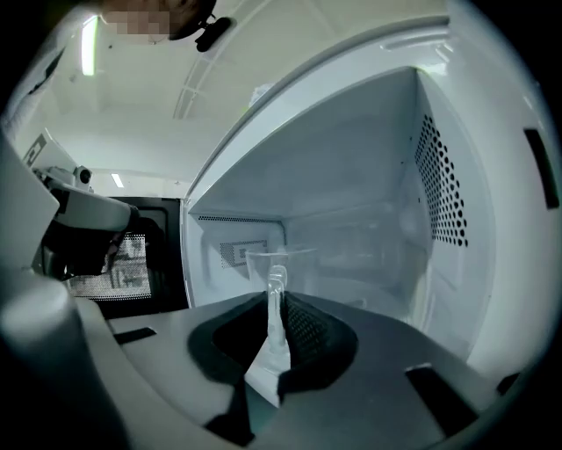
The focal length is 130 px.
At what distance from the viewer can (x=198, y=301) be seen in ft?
0.704

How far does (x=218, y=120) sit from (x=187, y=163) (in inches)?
41.37

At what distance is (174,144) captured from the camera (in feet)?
5.867

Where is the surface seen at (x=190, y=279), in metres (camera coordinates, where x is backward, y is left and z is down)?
(-0.208, 0.165, 0.100)

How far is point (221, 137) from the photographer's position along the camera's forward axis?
234.3 centimetres

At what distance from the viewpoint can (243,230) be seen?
11.53 inches

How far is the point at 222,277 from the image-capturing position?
0.835 feet

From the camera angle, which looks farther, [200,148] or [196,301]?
[200,148]

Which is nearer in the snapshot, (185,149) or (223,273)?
(223,273)

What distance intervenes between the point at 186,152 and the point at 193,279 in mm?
2768

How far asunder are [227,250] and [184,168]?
2636 millimetres

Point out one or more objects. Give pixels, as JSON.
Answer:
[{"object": "open microwave", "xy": [352, 177]}]

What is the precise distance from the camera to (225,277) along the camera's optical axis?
10.21 inches

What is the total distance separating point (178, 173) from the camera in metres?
1.957

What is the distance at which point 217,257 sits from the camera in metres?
0.248

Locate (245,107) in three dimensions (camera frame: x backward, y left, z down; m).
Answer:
(-1.974, 0.656, -2.219)

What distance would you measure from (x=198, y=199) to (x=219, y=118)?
9.862 feet
